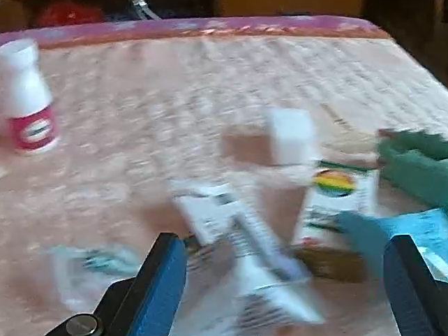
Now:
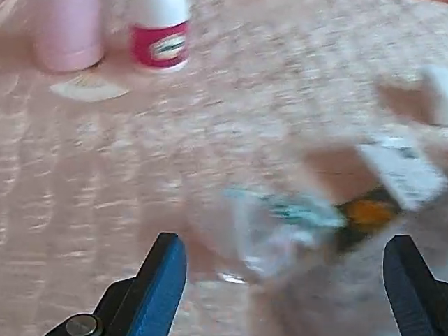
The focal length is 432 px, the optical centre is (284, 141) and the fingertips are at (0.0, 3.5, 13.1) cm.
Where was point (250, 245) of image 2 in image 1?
[69, 291]
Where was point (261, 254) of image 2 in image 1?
[78, 297]
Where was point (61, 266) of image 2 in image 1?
out of view
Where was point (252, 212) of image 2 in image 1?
[71, 264]
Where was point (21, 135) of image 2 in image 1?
out of view
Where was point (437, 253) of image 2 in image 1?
[209, 289]
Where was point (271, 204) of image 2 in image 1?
[81, 257]
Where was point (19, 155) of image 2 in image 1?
out of view
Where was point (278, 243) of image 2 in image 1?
[91, 288]
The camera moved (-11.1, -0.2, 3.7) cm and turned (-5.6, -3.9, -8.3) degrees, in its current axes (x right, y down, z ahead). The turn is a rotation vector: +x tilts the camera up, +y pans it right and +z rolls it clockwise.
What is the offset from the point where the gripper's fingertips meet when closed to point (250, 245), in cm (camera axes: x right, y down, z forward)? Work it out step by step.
Match in image 1: (69, 291)
Lens distortion: too large to triangulate
Depth ~ 21.5 cm
Right of the camera = (x - centre x) * depth / focal length = (250 - 284) * 21.5 / 432 = -1.7 cm
Down from the camera = (y - centre y) * depth / focal length = (245 - 141) * 21.5 / 432 = 5.2 cm
Offset = (right, down, depth) - fingertips = (-1.7, 5.2, 21.5) - (0.0, 3.5, 13.1) = (-1.7, 1.7, 8.4) cm
Would the fingertips close on that exact spot? no
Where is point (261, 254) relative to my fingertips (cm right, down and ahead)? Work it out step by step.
Match in image 1: (78, 297)
Lens distortion: too large to triangulate
Depth ~ 21.6 cm
Right of the camera ~ -1.2 cm
Down from the camera ~ 5.8 cm
Offset = (right, down, depth) - fingertips = (-1.2, 5.8, 21.6) - (0.0, 3.5, 13.1) = (-1.2, 2.3, 8.5) cm
Would the fingertips close on that exact spot? no
